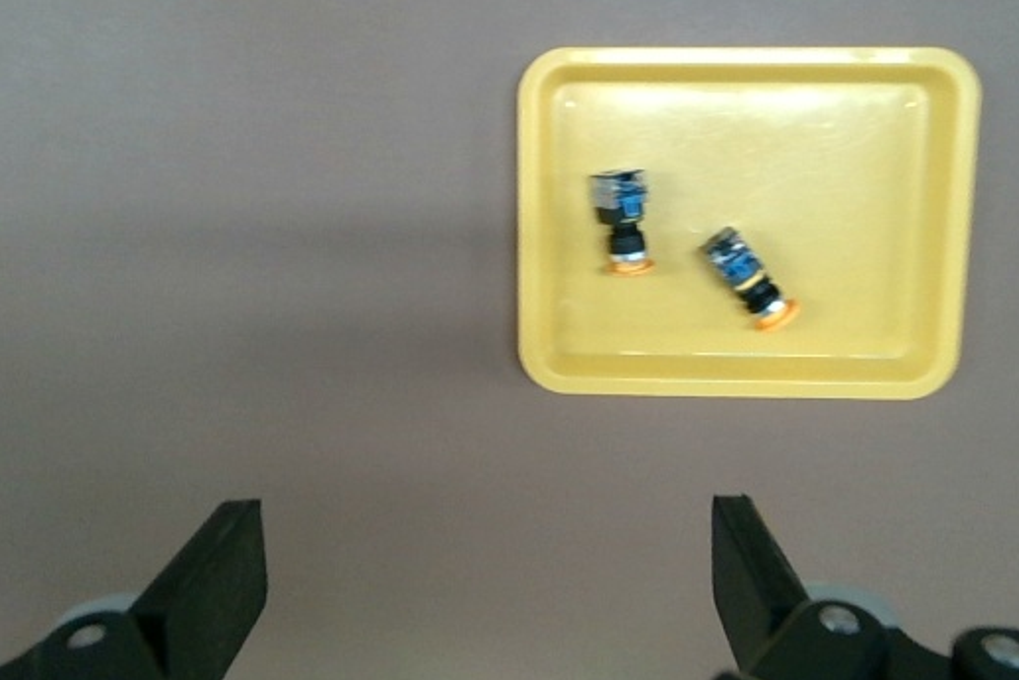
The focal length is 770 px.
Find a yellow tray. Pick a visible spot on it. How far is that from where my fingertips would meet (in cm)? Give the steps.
Where the fingertips would meet: at (488, 511), depth: about 16.4 cm
Yellow tray: at (834, 156), depth: about 58.3 cm
Forward = object depth - fingertip depth = 58.3 - 16.4 = 41.9 cm
Right of the fingertips: about 23.8 cm
Down from the fingertips: about -11.9 cm
Distance = sqrt(forward^2 + right^2 + down^2) = sqrt(41.9^2 + 23.8^2 + (-11.9)^2) = 49.6 cm
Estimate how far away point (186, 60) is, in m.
0.601
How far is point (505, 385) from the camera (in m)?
0.625
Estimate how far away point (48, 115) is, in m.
0.613
